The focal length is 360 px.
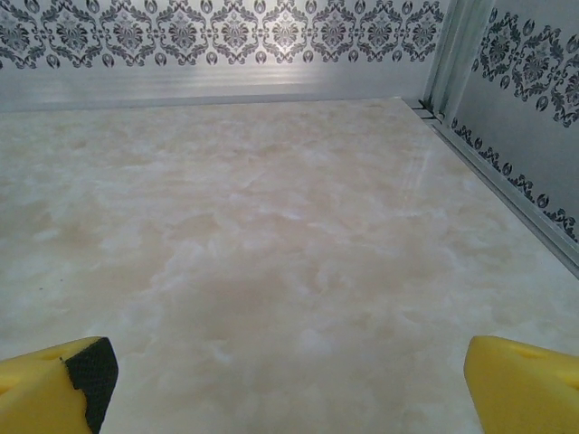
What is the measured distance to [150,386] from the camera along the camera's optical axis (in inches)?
6.86

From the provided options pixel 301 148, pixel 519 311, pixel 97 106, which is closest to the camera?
pixel 519 311

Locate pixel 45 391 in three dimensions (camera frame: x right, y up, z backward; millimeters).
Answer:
(-48, -33, -69)

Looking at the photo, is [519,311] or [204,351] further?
[519,311]

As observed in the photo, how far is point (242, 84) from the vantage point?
1.492 feet

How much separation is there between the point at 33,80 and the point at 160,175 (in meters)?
0.244

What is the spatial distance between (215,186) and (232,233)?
0.061 metres

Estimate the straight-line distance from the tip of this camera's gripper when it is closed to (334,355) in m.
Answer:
0.106

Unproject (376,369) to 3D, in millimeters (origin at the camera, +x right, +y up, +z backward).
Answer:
(46, -78, -185)

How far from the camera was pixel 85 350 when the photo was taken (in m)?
0.082

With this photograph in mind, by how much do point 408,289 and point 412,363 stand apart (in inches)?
1.98

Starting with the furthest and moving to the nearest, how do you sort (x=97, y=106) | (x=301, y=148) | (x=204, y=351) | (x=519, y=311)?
(x=97, y=106) > (x=301, y=148) > (x=519, y=311) > (x=204, y=351)

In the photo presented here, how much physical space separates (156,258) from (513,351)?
21.2 centimetres

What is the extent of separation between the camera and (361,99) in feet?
1.616

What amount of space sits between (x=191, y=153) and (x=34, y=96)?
240mm

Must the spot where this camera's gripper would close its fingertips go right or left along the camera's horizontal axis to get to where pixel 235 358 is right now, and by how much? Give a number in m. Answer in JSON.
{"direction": "left", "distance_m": 0.029}

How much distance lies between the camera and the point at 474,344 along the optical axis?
90mm

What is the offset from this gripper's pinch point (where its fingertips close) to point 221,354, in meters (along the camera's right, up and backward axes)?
(-0.037, -0.036, -0.095)

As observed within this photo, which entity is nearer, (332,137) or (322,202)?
(322,202)

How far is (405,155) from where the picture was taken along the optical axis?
1.161 ft

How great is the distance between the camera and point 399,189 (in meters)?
0.309

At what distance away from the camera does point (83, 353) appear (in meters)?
0.081

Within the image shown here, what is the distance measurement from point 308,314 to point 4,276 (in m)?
0.192

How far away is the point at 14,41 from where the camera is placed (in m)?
0.384

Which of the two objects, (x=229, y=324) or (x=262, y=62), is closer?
(x=229, y=324)

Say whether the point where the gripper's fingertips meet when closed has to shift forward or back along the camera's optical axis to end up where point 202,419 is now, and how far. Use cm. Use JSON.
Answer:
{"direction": "forward", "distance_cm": 7.1}

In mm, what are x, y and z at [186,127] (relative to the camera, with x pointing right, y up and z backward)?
(-110, 99, -380)
